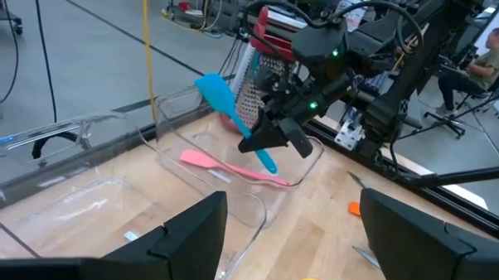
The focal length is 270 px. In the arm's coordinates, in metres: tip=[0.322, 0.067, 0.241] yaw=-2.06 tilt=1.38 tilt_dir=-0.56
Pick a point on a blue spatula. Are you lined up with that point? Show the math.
Blue spatula: at (214, 89)
Going straight down, the gripper lands: below the image
Gap right in the image ≈ -0.064 m
Gap up in the image ≈ 0.286 m
Image right, in the arm's axes = (cos(yaw), sin(yaw)) = (cos(-2.06), sin(-2.06)) = (-0.470, -0.883)
Image up, in the arm's axes = (-sin(yaw), cos(yaw)) = (0.883, -0.470)
Move = gap right * image right + gap up * image up = -0.064 * (-0.470, -0.883) + 0.286 * (0.883, -0.470) = (0.283, -0.078) m
Goal = tip + move = (0.322, 0.067) + (0.283, -0.078) = (0.605, -0.011) m
Distance to move = sqrt(0.283^2 + (-0.078)^2) = 0.294 m
Lined up (within 0.02 m)? 0.294 >= 0.02, so no
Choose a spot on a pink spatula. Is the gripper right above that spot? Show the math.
Pink spatula: at (194, 157)
Going straight down, the gripper lands: below the image
Gap right in the image ≈ -0.070 m
Gap up in the image ≈ 0.323 m
Image right, in the arm's axes = (cos(yaw), sin(yaw)) = (cos(-2.06), sin(-2.06)) = (-0.470, -0.883)
Image up, in the arm's axes = (-sin(yaw), cos(yaw)) = (0.883, -0.470)
Move = gap right * image right + gap up * image up = -0.070 * (-0.470, -0.883) + 0.323 * (0.883, -0.470) = (0.318, -0.090) m
Goal = tip + move = (0.322, 0.067) + (0.318, -0.090) = (0.640, -0.023) m
Distance to move = sqrt(0.318^2 + (-0.090)^2) = 0.330 m
Lined up (within 0.02 m)? 0.330 >= 0.02, so no
